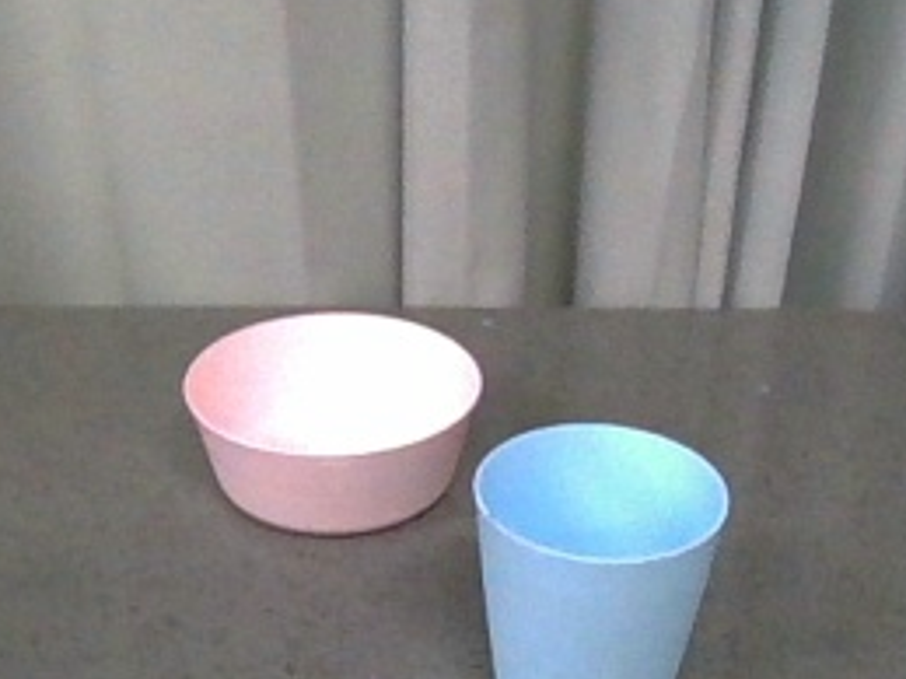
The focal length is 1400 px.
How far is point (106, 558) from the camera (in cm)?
53.8
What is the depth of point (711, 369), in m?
0.672
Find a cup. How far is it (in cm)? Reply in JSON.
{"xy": [599, 516], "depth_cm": 46.2}
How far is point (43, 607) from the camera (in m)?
0.512
